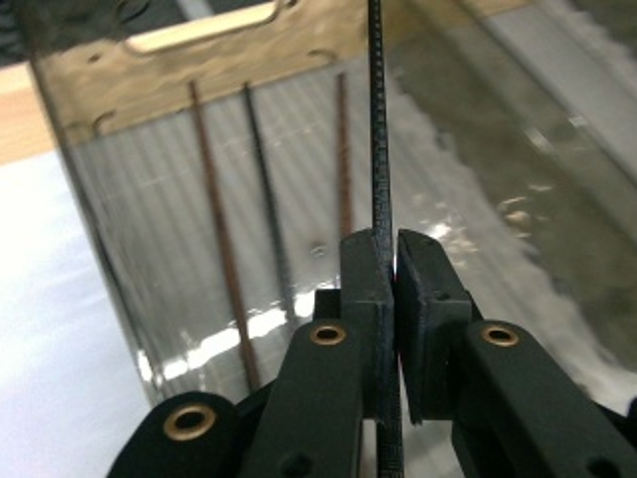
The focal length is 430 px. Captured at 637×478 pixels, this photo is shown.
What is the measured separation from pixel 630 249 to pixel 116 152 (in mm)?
244

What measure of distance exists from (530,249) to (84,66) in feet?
0.787

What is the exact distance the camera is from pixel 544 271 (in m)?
0.211

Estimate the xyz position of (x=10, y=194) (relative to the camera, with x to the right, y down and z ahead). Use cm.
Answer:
(-15.1, -2.2, 22.2)

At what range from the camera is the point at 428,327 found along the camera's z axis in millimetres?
76

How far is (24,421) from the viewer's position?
17.8 cm

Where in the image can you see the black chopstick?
[381, 128]

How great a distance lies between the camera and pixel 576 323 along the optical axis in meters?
0.203

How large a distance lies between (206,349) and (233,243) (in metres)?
0.052

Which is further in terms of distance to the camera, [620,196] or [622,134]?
[622,134]

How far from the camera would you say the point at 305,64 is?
26.9 centimetres

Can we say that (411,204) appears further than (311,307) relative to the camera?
Yes

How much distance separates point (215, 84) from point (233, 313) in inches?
5.37

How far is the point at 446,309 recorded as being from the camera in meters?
0.075

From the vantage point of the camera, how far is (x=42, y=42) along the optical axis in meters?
0.197

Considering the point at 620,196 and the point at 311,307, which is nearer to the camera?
the point at 620,196

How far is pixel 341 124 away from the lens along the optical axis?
0.821 ft

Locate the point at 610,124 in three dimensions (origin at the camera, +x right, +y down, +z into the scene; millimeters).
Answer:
(187, -73, 263)
